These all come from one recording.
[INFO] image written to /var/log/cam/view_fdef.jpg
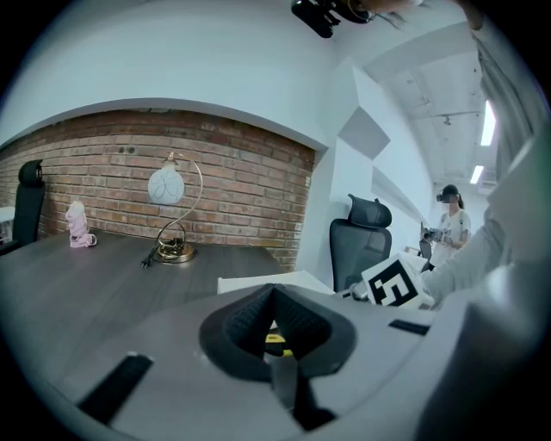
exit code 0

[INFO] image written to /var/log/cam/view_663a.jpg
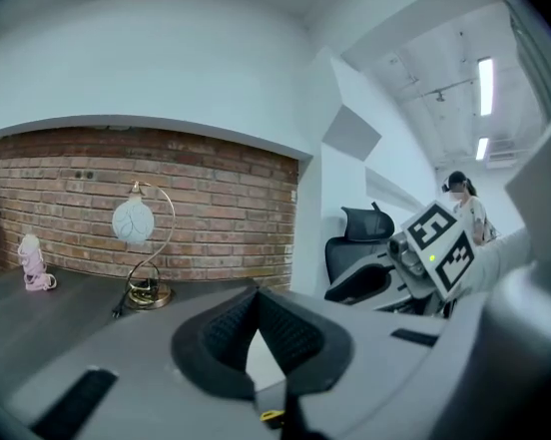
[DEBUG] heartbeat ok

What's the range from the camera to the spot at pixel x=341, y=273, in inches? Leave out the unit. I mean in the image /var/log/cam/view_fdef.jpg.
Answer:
21.9
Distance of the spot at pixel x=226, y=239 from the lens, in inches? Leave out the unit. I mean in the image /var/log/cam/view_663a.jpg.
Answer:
26.7
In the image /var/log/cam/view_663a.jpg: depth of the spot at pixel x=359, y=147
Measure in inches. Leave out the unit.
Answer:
31.5
